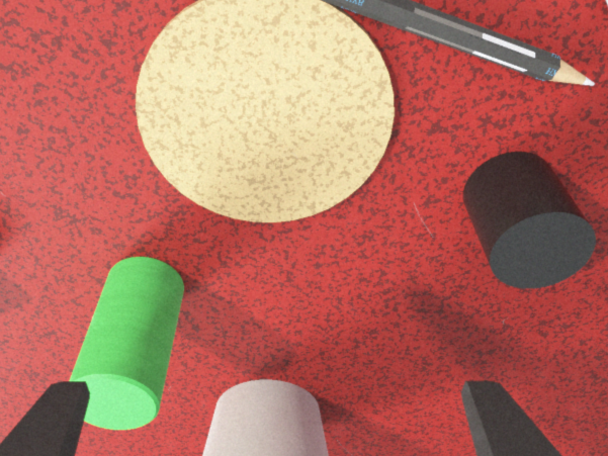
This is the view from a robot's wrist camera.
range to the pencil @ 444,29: 175 millimeters
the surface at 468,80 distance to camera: 195 millimeters
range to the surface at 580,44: 188 millimeters
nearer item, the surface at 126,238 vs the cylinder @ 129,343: The cylinder @ 129,343
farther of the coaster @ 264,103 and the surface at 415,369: The surface at 415,369
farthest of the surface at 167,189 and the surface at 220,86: The surface at 167,189
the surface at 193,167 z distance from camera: 209 millimeters
